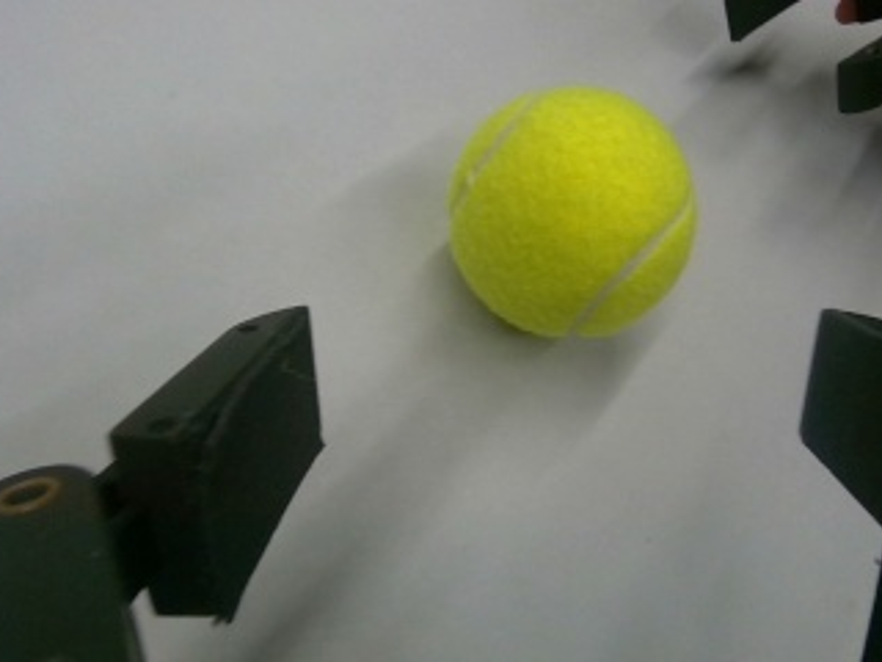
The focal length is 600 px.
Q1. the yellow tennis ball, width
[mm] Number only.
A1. 61

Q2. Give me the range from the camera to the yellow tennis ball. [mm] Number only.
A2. 132

